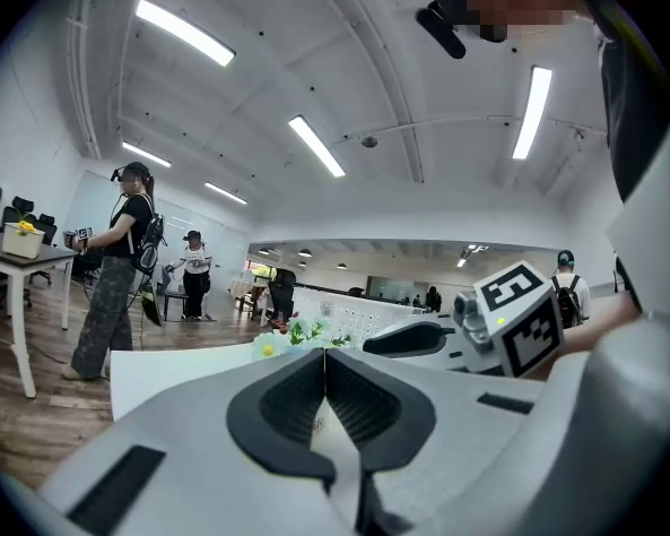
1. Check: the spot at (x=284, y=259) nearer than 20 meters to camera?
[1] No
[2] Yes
2
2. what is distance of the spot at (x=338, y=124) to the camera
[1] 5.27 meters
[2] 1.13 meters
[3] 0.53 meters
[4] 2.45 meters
4
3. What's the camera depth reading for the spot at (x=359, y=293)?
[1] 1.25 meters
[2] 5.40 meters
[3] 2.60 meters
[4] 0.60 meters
3
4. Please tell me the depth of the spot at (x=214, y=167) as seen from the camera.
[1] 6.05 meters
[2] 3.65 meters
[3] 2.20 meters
2
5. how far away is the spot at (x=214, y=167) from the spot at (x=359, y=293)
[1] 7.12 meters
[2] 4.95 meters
2
